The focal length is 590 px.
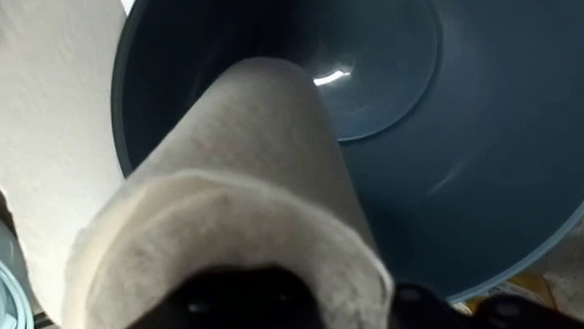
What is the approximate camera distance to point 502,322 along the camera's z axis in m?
0.13

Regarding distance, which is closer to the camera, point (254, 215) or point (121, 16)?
point (254, 215)

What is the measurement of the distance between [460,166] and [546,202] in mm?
73

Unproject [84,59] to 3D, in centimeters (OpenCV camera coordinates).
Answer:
(-15.8, -8.0, 44.4)

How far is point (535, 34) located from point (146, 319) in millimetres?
346

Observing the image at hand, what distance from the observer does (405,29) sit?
0.45 m

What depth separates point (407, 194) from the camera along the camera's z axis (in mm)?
480

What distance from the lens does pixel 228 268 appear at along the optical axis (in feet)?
0.41

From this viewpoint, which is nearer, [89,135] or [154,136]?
[154,136]

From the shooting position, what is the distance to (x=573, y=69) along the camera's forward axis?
0.38 metres

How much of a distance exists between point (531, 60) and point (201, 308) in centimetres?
34.9

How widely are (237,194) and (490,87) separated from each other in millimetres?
362

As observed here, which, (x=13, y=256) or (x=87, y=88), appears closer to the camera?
(x=87, y=88)

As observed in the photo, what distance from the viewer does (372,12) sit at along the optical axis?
445mm

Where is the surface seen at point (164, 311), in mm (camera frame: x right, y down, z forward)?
(-26, 29, 115)

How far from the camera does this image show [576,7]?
354 millimetres

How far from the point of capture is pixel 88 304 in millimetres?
123

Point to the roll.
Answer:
(253, 139)
